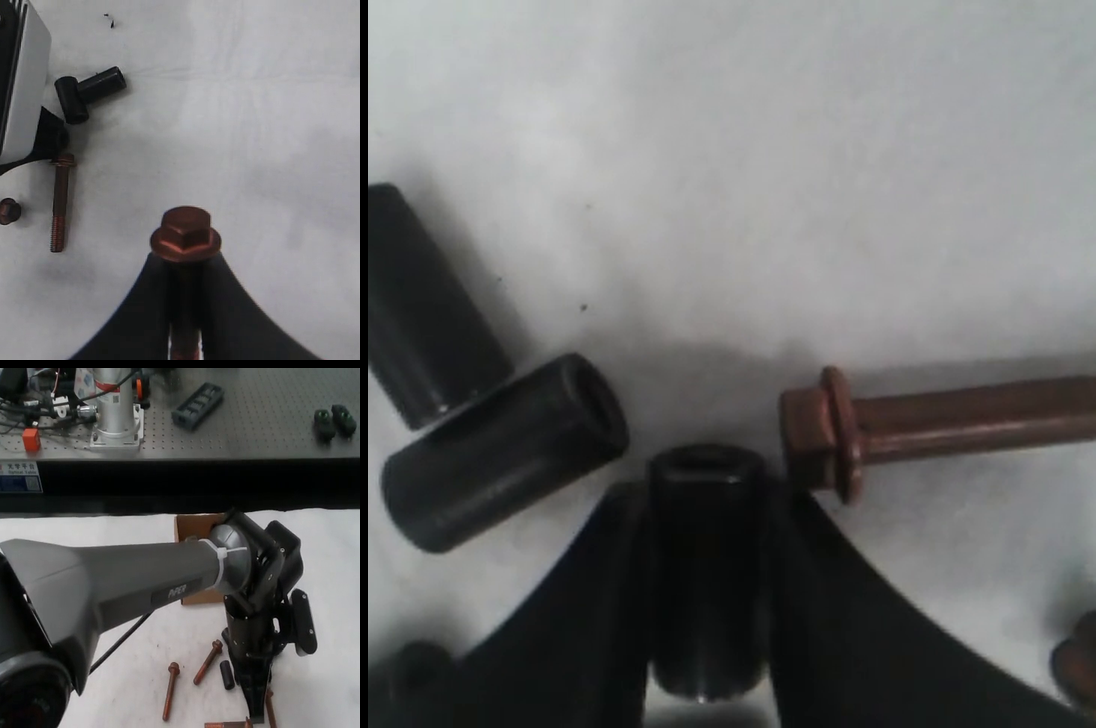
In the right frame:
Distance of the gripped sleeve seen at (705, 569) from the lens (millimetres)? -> 106 mm.
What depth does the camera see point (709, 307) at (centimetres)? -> 12.0 cm.
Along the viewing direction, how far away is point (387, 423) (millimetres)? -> 124 mm.
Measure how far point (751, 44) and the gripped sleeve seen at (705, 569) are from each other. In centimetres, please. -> 7.8 cm.
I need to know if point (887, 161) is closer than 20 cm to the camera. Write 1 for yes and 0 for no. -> 1
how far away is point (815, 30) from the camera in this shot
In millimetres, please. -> 112 mm.
